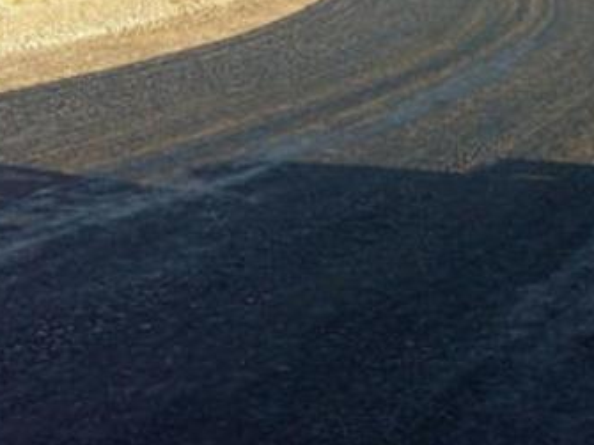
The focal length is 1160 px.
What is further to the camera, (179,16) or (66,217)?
(179,16)

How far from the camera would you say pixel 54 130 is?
33.0 feet

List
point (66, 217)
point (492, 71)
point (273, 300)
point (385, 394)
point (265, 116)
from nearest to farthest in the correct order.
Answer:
point (385, 394)
point (273, 300)
point (66, 217)
point (265, 116)
point (492, 71)

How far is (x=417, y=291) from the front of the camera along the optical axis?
6132mm

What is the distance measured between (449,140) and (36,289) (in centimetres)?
443

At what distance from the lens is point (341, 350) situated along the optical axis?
539cm

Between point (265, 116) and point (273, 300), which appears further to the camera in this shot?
point (265, 116)

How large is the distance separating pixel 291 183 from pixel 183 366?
3253 mm

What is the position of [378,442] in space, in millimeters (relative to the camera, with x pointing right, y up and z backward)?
(317, -843, -4527)

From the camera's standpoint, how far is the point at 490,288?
6166mm

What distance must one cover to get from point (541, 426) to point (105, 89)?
828cm

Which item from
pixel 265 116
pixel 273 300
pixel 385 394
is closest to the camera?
pixel 385 394

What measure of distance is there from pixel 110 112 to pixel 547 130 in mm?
3973

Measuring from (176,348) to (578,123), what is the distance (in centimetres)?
589

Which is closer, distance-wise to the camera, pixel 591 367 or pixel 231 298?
pixel 591 367

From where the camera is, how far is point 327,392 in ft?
16.3

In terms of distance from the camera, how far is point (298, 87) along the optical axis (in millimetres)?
12136

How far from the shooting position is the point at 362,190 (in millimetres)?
8169

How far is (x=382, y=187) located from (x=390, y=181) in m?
0.16

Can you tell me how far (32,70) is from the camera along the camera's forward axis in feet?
43.8

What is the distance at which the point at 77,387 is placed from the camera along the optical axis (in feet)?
16.7

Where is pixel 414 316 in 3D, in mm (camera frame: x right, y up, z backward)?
(582, -465, -5778)

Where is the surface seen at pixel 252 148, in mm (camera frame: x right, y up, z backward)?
(-350, 600, -9409)
